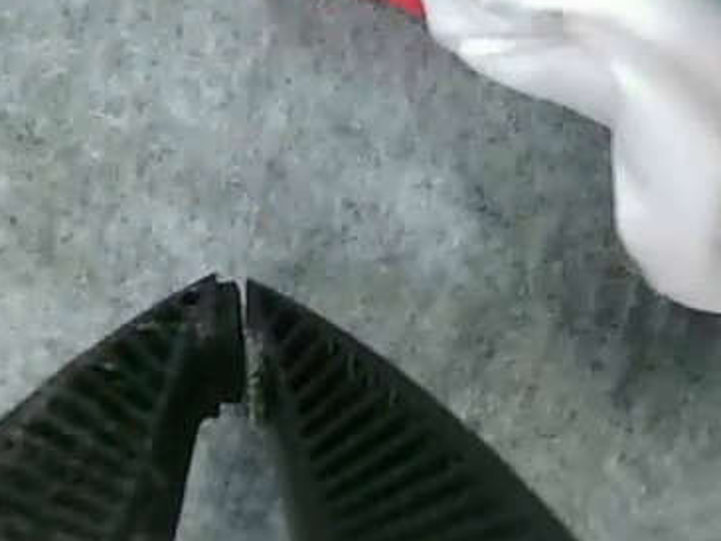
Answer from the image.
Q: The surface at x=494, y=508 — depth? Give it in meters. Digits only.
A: 0.093
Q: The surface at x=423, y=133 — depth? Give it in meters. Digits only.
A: 0.139
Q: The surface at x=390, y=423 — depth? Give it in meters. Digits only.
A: 0.105
